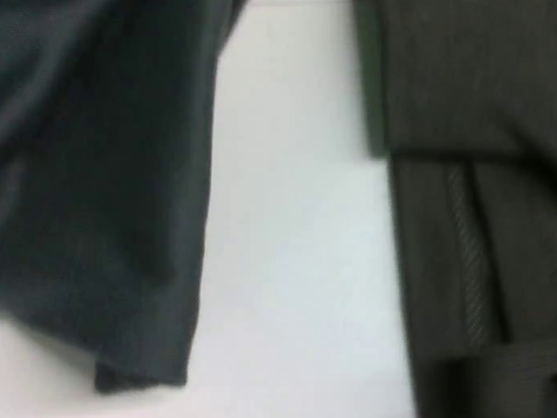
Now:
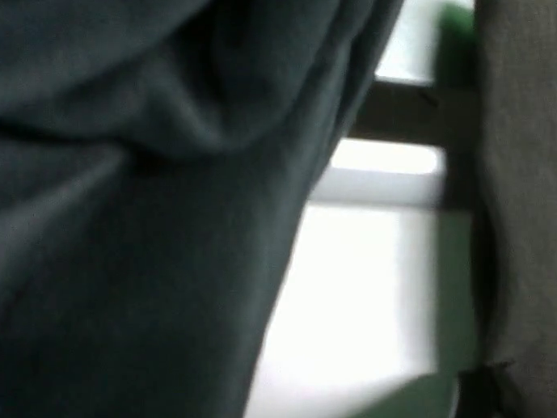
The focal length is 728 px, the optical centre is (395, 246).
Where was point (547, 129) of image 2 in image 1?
out of view
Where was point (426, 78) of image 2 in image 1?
out of view
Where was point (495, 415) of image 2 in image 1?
on the gripper
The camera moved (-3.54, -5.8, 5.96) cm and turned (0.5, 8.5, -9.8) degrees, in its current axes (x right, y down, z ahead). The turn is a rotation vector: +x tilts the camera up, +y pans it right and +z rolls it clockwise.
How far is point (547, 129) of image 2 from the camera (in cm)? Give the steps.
Same point in image 1: out of view, so can't triangulate
Depth by eye ≈ 11.6 cm
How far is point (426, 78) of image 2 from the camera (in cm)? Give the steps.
Same point in image 1: out of view, so can't triangulate
Depth by eye ≈ 11.5 cm
